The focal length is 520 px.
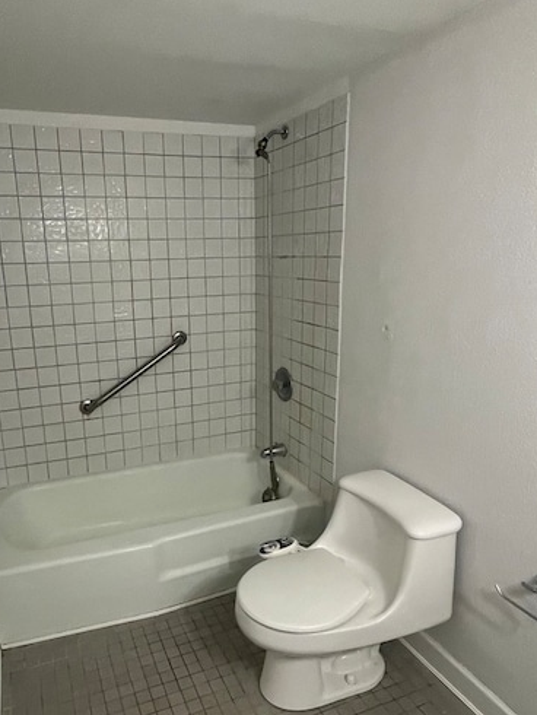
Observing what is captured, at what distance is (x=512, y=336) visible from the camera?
1453mm

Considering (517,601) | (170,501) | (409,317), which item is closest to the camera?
(517,601)

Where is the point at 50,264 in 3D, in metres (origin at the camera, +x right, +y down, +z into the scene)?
(-1.01, -0.42, 2.29)

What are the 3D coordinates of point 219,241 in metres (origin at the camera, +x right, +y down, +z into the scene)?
(-0.26, -0.58, 2.66)

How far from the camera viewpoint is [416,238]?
1.72m

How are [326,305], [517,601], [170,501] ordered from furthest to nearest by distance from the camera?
[170,501] > [326,305] > [517,601]

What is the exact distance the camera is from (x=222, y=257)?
268 cm

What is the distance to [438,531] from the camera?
1.57 metres

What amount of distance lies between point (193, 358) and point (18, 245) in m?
1.00

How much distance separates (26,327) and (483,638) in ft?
6.96

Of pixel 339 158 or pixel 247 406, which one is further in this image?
pixel 247 406

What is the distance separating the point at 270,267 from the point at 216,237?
0.32 m

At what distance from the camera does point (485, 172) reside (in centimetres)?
149

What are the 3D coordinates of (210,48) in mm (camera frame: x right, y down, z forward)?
(-185, -928, 1602)

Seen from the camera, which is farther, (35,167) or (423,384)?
(35,167)

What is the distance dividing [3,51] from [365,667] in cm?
223

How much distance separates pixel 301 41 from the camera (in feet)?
5.24

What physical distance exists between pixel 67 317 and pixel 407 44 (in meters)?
1.70

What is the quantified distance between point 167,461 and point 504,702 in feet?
5.70

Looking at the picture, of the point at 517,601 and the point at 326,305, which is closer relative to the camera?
the point at 517,601

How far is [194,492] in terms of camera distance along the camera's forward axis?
2.75m

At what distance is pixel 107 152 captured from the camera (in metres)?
2.33

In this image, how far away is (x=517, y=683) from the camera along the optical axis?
1523 mm
